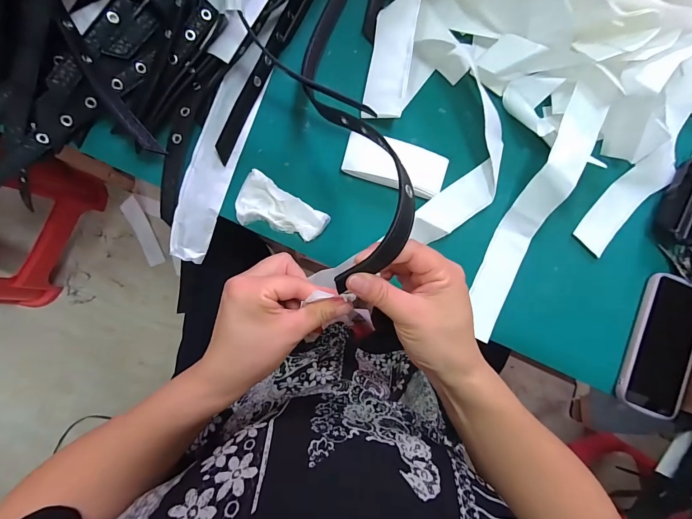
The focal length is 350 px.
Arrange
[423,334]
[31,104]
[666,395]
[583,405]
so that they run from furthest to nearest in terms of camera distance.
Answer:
1. [583,405]
2. [666,395]
3. [31,104]
4. [423,334]

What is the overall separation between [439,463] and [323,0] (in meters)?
0.48

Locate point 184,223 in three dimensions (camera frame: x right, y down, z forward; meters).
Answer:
(-0.174, -0.039, 0.377)

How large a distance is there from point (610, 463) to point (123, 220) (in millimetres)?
1818

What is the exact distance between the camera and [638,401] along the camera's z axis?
46.2 cm

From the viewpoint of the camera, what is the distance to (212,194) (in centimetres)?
37.6

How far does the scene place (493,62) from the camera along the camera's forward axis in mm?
403

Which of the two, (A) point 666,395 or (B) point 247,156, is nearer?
(B) point 247,156

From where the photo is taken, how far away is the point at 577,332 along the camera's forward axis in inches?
17.09

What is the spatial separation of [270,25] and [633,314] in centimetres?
55.8

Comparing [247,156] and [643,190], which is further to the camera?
[643,190]

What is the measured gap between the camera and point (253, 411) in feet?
1.18

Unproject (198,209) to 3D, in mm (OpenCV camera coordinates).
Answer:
(-157, -54, 375)

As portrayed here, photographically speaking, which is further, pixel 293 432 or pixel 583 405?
pixel 583 405

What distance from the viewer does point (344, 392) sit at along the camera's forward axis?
32.1cm

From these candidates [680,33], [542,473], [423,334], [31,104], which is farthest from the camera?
[680,33]

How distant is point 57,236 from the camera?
953 millimetres

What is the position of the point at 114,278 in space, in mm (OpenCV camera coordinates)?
(-698, 57, 1059)

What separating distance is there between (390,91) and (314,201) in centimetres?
14.8

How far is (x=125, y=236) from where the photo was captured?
1085mm

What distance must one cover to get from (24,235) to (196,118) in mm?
1208

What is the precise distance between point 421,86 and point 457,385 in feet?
1.13

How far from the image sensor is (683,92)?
0.46m
